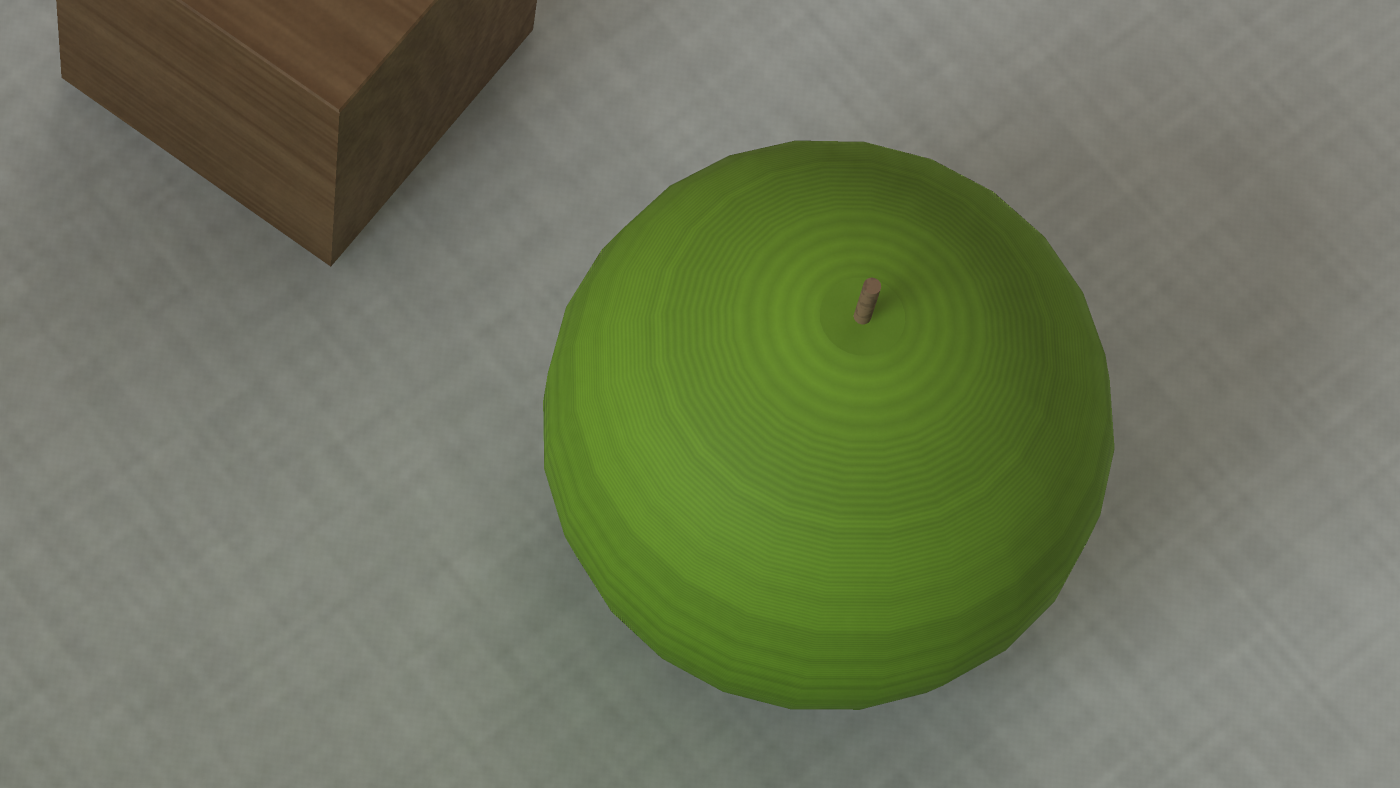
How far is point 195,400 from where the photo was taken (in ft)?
2.272

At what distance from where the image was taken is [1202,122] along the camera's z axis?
2.395 ft

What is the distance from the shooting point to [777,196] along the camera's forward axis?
63.6 centimetres

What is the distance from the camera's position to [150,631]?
2.221 feet

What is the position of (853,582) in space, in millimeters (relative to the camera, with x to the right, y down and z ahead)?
(22, 26, 623)

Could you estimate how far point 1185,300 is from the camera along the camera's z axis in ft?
2.351

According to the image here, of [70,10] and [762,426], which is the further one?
[70,10]

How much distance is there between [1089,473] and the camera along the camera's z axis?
64.1 centimetres

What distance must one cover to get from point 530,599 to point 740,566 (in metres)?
0.069

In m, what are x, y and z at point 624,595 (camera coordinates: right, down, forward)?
(-0.011, 0.029, 0.643)

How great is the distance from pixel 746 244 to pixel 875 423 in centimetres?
3.3

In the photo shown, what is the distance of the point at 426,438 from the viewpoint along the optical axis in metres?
0.694

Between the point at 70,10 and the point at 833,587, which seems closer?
the point at 833,587

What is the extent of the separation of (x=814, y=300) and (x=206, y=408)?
11.6 cm

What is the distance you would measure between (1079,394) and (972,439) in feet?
0.073

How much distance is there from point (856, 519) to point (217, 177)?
13.9cm

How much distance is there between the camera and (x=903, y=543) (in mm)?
622

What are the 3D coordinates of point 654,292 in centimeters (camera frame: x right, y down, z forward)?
(-0.6, -1.4, 63.2)

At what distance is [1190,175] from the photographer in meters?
0.726

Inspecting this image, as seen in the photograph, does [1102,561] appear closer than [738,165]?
No
